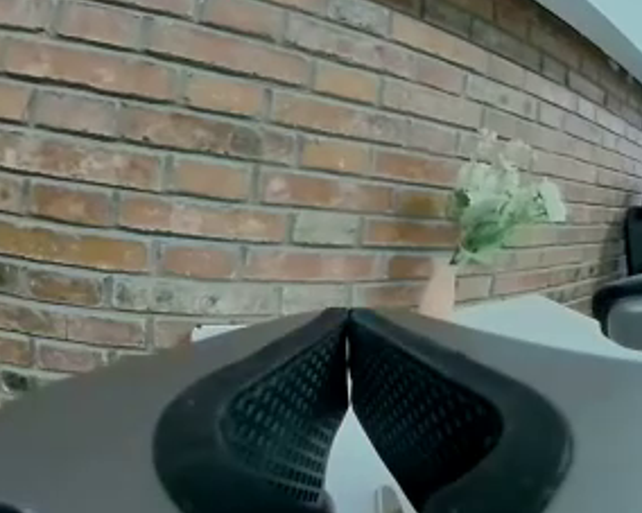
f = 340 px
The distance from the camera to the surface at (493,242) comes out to 517 mm.
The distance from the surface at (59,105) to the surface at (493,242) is 649 mm.
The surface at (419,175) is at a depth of 562 mm.
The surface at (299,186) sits 492 mm from the camera.
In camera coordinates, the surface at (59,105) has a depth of 342 mm.
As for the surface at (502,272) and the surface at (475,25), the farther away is the surface at (502,272).
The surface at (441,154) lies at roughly 568 mm from the camera.
